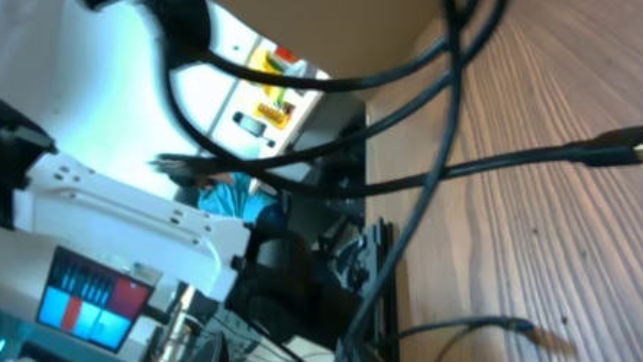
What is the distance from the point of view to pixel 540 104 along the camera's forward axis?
42.4 cm

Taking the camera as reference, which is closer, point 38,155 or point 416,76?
point 38,155

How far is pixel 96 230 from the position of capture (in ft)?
1.25

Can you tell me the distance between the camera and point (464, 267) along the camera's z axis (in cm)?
41.2

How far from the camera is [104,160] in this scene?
271.6 centimetres

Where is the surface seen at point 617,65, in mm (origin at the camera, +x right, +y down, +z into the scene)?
(219, -85, 364)

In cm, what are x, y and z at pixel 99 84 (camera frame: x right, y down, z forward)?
(-123.7, -53.6, 253.3)

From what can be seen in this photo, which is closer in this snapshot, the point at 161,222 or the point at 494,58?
the point at 161,222

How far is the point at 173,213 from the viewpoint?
407 millimetres

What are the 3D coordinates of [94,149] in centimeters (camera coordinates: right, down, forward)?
(-134.0, -18.4, 268.7)

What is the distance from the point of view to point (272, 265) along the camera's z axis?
41.4 cm

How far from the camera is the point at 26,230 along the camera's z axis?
0.38 m

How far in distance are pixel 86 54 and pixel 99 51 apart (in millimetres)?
74

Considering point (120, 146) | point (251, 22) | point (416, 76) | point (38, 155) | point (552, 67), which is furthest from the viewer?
point (120, 146)

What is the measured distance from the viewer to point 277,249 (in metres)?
0.43

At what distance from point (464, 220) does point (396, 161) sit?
222 millimetres

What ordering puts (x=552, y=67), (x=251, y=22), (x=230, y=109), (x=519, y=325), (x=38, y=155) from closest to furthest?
(x=519, y=325), (x=38, y=155), (x=552, y=67), (x=251, y=22), (x=230, y=109)

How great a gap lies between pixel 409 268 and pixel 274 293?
0.16 meters

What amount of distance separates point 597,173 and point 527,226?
6.2 cm

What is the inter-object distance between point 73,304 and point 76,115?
4.614ft

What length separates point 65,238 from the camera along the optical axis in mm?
383

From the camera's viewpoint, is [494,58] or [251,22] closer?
[494,58]

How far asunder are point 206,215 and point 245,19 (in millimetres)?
480
